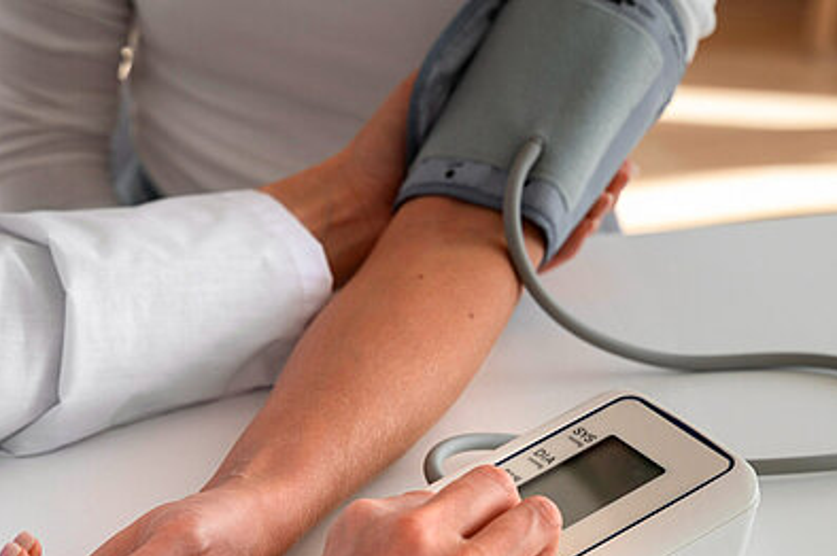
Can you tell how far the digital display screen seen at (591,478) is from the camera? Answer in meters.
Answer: 0.798 meters.
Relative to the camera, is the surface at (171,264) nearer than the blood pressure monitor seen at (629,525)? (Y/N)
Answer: N.
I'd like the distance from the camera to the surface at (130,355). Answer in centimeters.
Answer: 91.4 centimeters.
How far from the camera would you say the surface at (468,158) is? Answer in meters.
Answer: 1.025 meters.
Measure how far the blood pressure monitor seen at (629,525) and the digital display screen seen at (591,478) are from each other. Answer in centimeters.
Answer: 4.0 centimeters.
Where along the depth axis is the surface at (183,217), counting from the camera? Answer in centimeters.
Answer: 98.0 centimeters.
